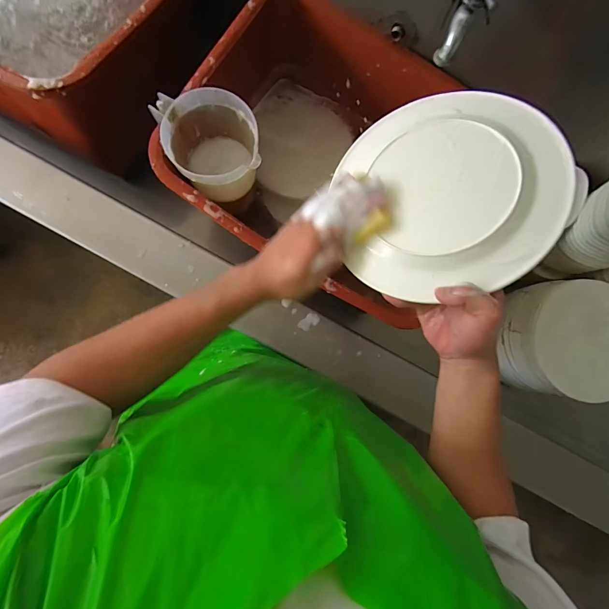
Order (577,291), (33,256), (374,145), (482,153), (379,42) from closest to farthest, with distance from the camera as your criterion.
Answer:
(482,153), (374,145), (379,42), (577,291), (33,256)

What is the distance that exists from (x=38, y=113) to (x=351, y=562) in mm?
825

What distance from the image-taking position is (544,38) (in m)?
0.566

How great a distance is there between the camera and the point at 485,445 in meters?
0.355

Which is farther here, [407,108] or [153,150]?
[153,150]

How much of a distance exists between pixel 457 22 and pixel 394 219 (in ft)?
0.852

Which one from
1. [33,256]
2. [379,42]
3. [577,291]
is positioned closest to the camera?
[379,42]

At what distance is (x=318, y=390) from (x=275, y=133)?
1.955 ft

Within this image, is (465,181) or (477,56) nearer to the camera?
(465,181)

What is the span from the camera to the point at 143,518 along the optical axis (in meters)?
0.176

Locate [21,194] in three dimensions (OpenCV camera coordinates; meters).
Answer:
(-0.518, -0.201, 0.635)

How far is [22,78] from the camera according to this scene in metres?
0.513

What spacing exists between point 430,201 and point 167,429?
32.1 cm

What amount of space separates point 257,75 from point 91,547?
848mm

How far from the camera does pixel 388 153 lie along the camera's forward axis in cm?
39.2

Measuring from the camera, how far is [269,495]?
0.203 metres

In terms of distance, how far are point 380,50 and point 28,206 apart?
0.697 metres

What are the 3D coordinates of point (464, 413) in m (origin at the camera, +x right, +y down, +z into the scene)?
(0.168, 0.114, 0.366)

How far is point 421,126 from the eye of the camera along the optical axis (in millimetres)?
384

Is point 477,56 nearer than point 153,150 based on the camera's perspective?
No

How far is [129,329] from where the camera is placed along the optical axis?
357mm

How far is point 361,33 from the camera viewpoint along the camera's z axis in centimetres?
61.3

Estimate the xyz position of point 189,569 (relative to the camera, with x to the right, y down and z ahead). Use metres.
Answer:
(-0.053, 0.123, 0.161)
